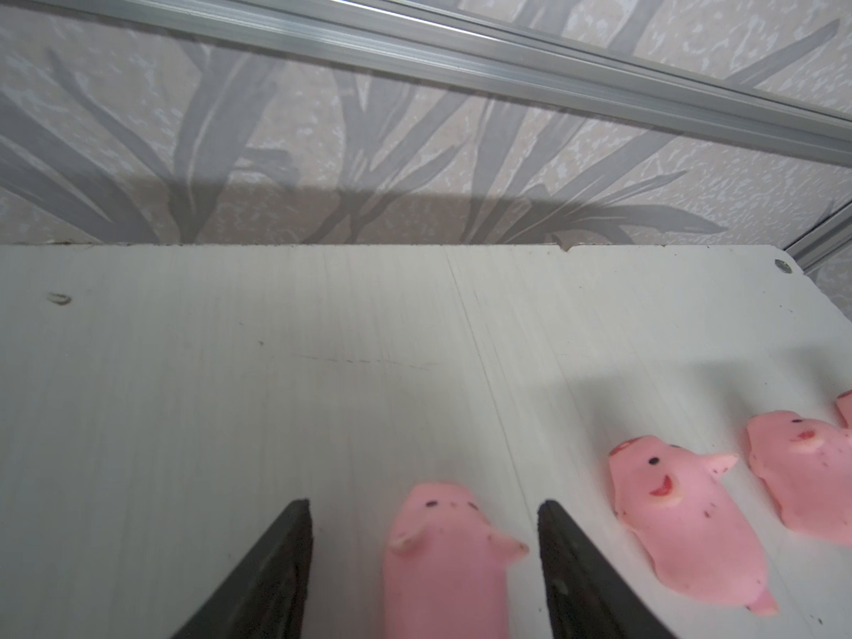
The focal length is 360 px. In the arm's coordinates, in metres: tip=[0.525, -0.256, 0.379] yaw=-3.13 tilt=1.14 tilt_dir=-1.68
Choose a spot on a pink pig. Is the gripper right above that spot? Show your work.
Pink pig: pixel (440, 558)
Spot straight below the gripper: (429, 519)
Offset right in the picture ≈ 0.000 m
Offset up in the picture ≈ -0.009 m
Picture right, in the arm's axes = (cos(yaw), sin(yaw)) = (cos(-3.13), sin(-3.13)) = (-1.000, -0.012)
Picture up, in the arm's axes = (-sin(yaw), cos(yaw)) = (0.012, -1.000)
Move = offset right × picture right + offset up × picture up = 0.000 × (-1.000, -0.012) + (-0.009) × (0.012, -1.000) = (0.000, 0.009) m
Target = tip + move = (0.525, -0.256) + (0.000, 0.009) = (0.525, -0.247) m
Distance to move = √(0.000² + 0.009²) = 0.009 m
Lined up (within 0.02 m)? 0.009 < 0.02, so yes
